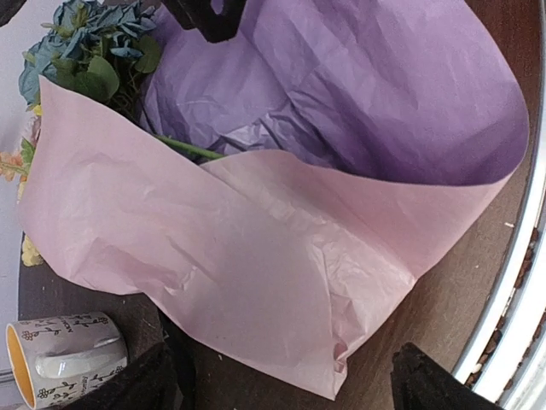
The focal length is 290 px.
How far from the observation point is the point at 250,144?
0.195m

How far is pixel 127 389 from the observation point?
0.061 metres

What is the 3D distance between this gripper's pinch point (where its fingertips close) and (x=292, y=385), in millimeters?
114

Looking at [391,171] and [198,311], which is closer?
[391,171]

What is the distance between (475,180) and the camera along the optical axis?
0.089 meters

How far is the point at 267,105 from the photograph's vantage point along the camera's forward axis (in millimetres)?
192

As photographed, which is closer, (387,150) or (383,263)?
(387,150)

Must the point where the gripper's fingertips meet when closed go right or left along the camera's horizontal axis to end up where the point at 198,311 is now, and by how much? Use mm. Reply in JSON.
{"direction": "left", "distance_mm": 48}

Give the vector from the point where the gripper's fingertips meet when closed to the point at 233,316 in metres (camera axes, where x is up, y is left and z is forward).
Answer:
(-0.004, 0.027, 0.058)

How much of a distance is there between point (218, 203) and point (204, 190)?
1.2 centimetres

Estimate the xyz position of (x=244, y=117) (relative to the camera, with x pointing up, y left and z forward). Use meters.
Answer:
(0.069, 0.026, 0.199)

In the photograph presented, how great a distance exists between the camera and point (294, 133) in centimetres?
17.9

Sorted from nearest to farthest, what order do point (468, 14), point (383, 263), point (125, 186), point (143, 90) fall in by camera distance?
1. point (468, 14)
2. point (383, 263)
3. point (125, 186)
4. point (143, 90)

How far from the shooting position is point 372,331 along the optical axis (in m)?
0.152

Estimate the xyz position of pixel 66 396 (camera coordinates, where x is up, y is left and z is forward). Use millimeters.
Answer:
(-173, 202, 180)

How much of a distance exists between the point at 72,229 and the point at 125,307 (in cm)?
10.7

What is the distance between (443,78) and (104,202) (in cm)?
22.7

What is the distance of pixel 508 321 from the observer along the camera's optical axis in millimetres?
128

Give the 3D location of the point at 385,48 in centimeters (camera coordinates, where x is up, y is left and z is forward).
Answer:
(6.4, -4.0, 9.4)

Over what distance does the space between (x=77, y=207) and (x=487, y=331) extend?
0.312m

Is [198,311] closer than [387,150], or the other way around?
[387,150]

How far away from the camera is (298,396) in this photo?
17.9 centimetres

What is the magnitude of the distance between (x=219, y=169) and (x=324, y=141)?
0.065 m

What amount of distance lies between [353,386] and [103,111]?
27.6cm

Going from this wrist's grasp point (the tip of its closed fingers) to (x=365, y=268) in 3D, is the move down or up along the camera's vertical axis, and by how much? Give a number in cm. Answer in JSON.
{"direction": "up", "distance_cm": 2.1}

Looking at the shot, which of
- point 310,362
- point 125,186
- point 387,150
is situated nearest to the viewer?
point 387,150

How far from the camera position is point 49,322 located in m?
0.203
